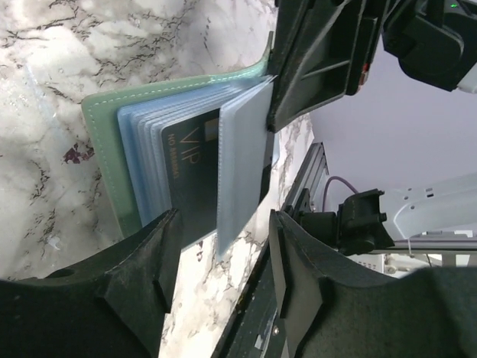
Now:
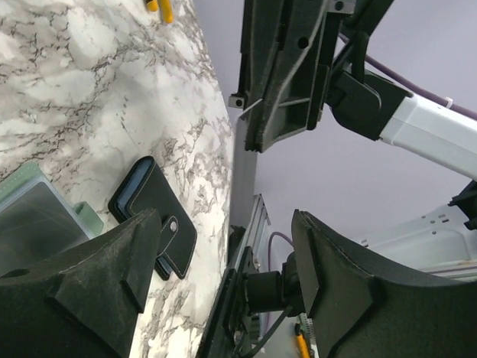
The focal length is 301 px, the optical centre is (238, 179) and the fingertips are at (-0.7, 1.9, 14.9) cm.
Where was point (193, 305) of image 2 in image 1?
[255, 225]
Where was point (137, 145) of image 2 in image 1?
[216, 67]
